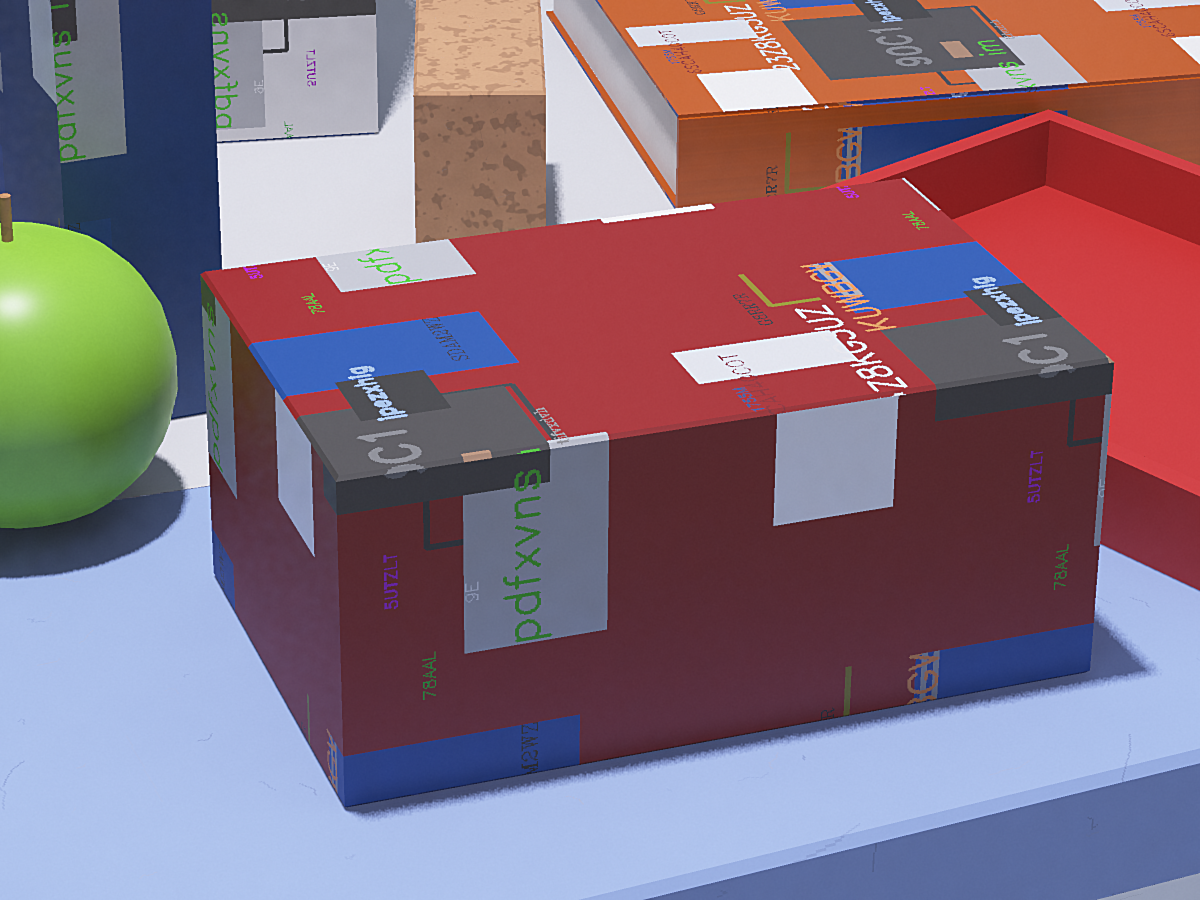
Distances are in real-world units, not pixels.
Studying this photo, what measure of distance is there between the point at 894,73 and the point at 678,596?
1.012 feet

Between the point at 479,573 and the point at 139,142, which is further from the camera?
the point at 139,142

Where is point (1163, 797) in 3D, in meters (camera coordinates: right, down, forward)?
(0.110, 0.068, 0.715)

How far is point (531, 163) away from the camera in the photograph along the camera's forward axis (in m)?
0.886

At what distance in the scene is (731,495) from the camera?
0.693 m

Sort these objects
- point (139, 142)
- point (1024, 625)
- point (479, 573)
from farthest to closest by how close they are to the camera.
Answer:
1. point (139, 142)
2. point (1024, 625)
3. point (479, 573)

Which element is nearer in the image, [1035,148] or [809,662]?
[809,662]

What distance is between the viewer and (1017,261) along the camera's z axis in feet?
3.021

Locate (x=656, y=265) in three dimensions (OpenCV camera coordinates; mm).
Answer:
(12, -38, 748)

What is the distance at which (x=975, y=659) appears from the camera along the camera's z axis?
28.73 inches

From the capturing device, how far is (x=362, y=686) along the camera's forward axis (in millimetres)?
682

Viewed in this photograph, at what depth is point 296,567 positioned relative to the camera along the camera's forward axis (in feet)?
2.301

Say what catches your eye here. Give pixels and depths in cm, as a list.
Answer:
- box (478, 118): 88.0 cm

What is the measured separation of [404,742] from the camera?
691 millimetres

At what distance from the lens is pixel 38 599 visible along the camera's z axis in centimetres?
76.6

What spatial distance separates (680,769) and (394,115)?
353 millimetres

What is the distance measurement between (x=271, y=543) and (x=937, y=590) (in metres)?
0.132

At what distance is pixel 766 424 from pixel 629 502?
3.0 centimetres
